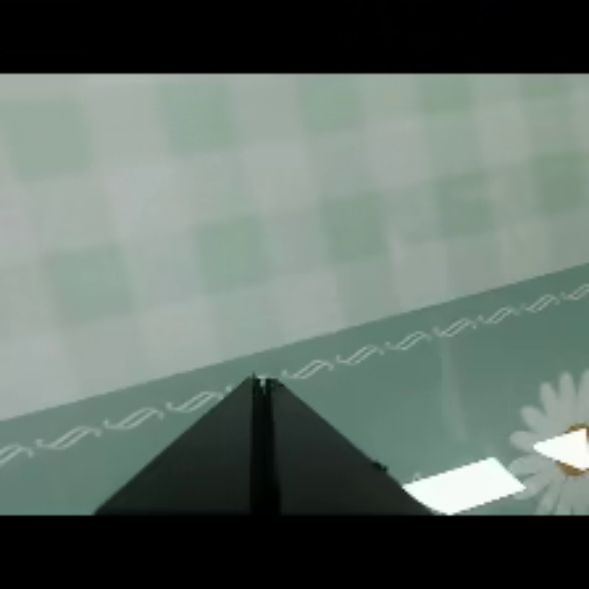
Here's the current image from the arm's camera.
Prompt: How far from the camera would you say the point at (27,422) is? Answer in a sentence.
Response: Relative to the camera, the point at (27,422) sits at a depth of 330 millimeters.

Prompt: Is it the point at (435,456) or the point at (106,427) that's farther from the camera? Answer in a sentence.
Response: Out of the point at (435,456) and the point at (106,427), the one further from the camera is the point at (435,456).

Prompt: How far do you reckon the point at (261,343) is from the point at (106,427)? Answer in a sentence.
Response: The real-world distance between the point at (261,343) and the point at (106,427) is approximately 99 millimeters.

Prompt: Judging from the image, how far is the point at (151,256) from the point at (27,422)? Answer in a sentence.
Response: The segment joining the point at (151,256) and the point at (27,422) has a length of 109 millimeters.

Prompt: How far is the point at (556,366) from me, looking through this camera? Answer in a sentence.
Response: Seen from the camera, the point at (556,366) lies at a depth of 449 millimeters.

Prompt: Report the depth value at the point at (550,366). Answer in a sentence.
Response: The image puts the point at (550,366) at a depth of 448 millimeters.

